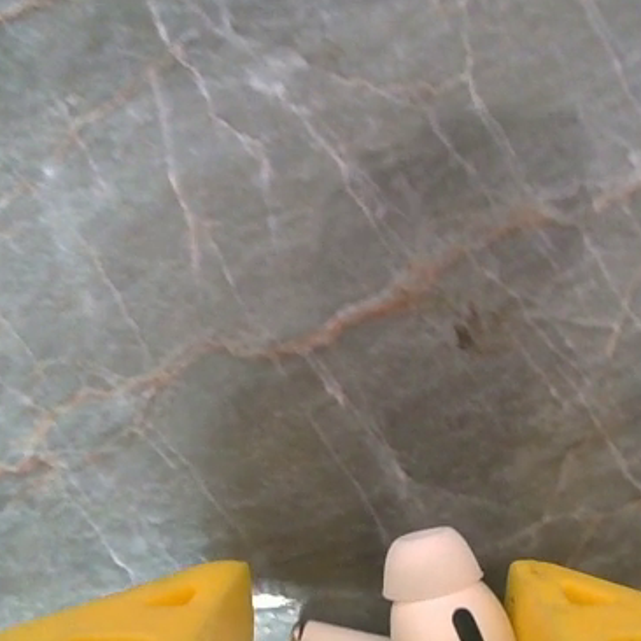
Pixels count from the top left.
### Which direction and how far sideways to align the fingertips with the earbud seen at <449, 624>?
right by 0.9 centimetres

